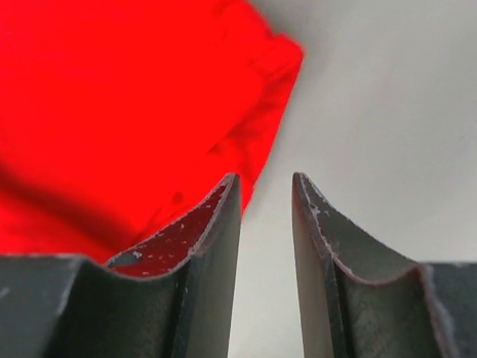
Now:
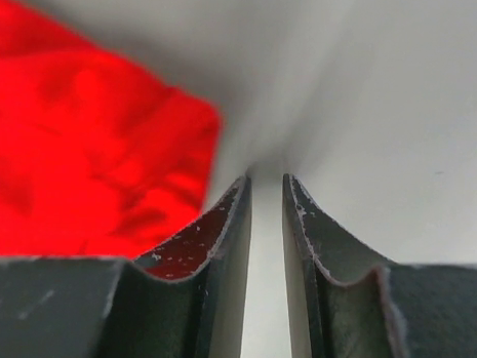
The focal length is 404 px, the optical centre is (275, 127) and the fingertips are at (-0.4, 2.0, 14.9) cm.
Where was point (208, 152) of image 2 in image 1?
[286, 97]
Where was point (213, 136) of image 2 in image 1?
[293, 81]
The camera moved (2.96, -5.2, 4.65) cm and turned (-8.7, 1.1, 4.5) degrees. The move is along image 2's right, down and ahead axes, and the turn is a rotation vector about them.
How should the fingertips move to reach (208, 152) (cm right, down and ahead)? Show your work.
Match in image 1: (286, 97)
Lens distortion: small
With the camera's turn undone = (286, 97) rotated by (8.7, -1.1, -4.5) degrees = (274, 34)
Parallax in y = 34 - 152 = -118 px
Pixels from centre = 34 - 127 = -93 px
Depth = (focal length × move down - pixels from centre × move ahead) / parallax = (404 × (-5.2) - (-93) × 4.65) / (-118) = (-2100.8 - (-432.45)) / (-118) = -1668.35 / (-118) = 14.1 cm
Right of the camera = (x - centre x) × depth / focal length = (208 - 275) × 14.1 / 404 = -2.3 cm
Down from the camera = (y - centre y) × depth / focal length = (152 - 127) × 14.1 / 404 = 0.9 cm
From the fingertips = (right, down, depth) - fingertips = (-2.3, 0.9, 14.1) - (-0.4, 2.0, 14.9) = (-1.9, -1.1, -0.8) cm
Is that point where the fingertips would close? maybe
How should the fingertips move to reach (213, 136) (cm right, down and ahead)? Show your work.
Match in image 1: (293, 81)
Lens distortion: small
With the camera's turn undone = (293, 81) rotated by (8.7, -1.1, -4.5) degrees = (279, 16)
Parallax in y = 16 - 136 = -120 px
Pixels from centre = 16 - 127 = -111 px
Depth = (focal length × move down - pixels from centre × move ahead) / parallax = (404 × (-5.2) - (-111) × 4.65) / (-120) = (-2100.8 - (-516.15)) / (-120) = -1584.65 / (-120) = 13.2 cm
Right of the camera = (x - centre x) × depth / focal length = (213 - 275) × 13.2 / 404 = -2.0 cm
Down from the camera = (y - centre y) × depth / focal length = (136 - 127) × 13.2 / 404 = 0.3 cm
From the fingertips = (right, down, depth) - fingertips = (-2.0, 0.3, 13.2) - (-0.4, 2.0, 14.9) = (-1.6, -1.7, -1.7) cm
Is that point where the fingertips would close? no
